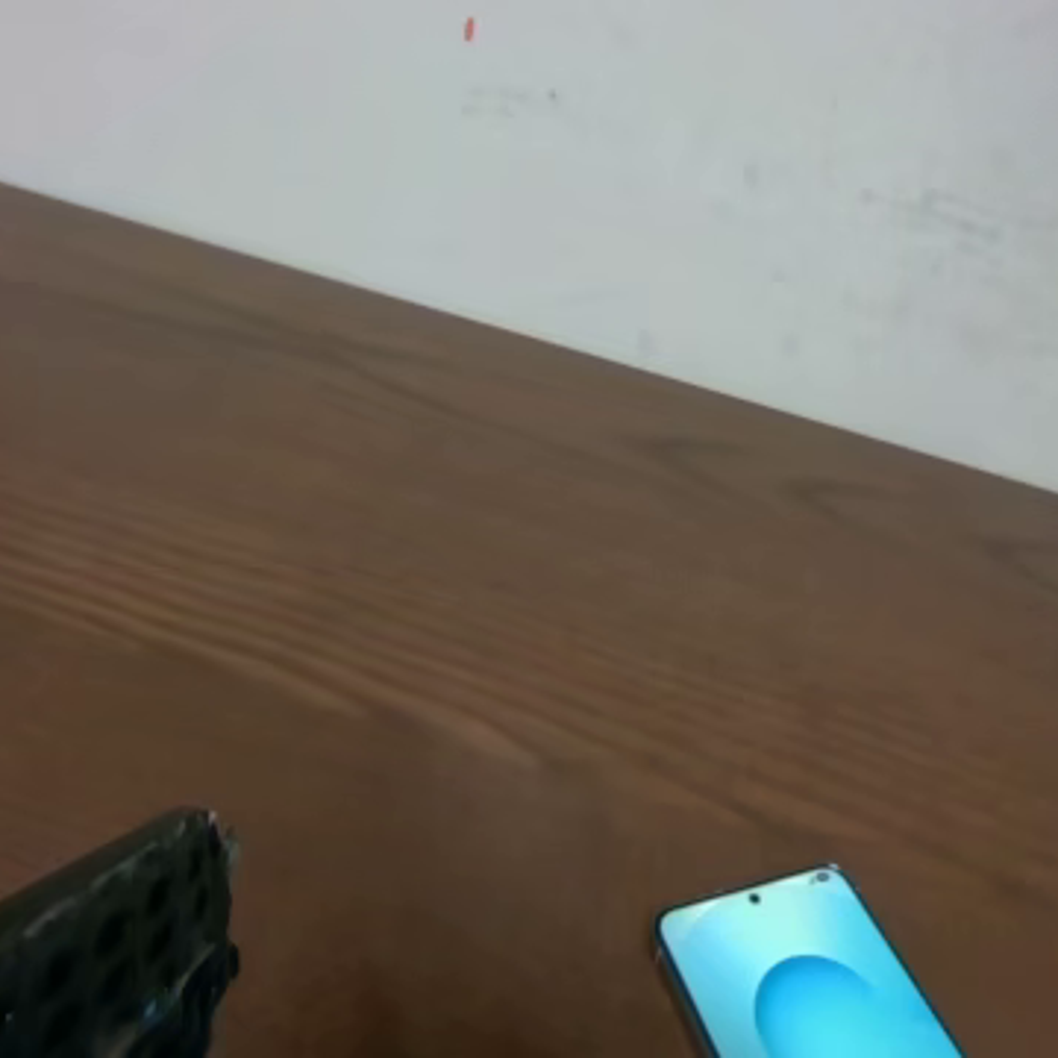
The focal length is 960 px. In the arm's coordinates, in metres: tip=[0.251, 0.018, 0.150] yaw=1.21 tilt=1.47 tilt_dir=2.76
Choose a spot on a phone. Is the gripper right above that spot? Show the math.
Phone: at (812, 988)
Where the gripper would land: below the picture
Error right in the picture ≈ 0.085 m
Error up in the picture ≈ 0.095 m
Picture right, in the arm's axes = (cos(yaw), sin(yaw)) = (cos(1.21), sin(1.21)) = (0.353, 0.936)
Picture up, in the arm's axes = (-sin(yaw), cos(yaw)) = (-0.936, 0.353)
Move = error right · picture right + error up · picture up = 0.085 · (0.353, 0.936) + 0.095 · (-0.936, 0.353) = (-0.059, 0.113) m
New position = tip + move = (0.251, 0.018) + (-0.059, 0.113) = (0.192, 0.131) m
Length of the move = √((-0.059)² + 0.113²) = 0.127 m
Lined up (within 0.02 m)? 0.127 ≥ 0.02, so no
